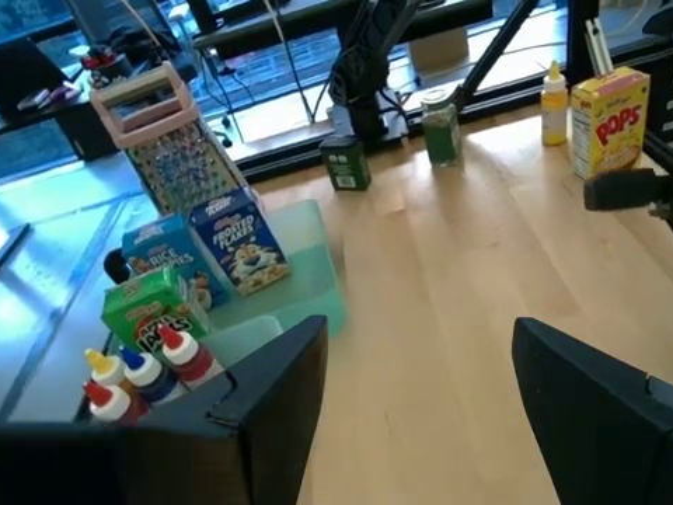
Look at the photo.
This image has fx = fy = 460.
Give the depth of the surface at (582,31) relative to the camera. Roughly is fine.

Looks like 67 cm.

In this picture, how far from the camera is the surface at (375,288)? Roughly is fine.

It's roughly 54 cm from the lens.

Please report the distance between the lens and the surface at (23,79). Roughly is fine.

It's roughly 200 cm from the lens.

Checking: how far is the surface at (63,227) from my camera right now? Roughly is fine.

The surface at (63,227) sits about 284 cm away.

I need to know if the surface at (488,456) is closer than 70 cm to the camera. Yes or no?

Yes.

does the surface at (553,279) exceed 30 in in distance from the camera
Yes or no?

No.

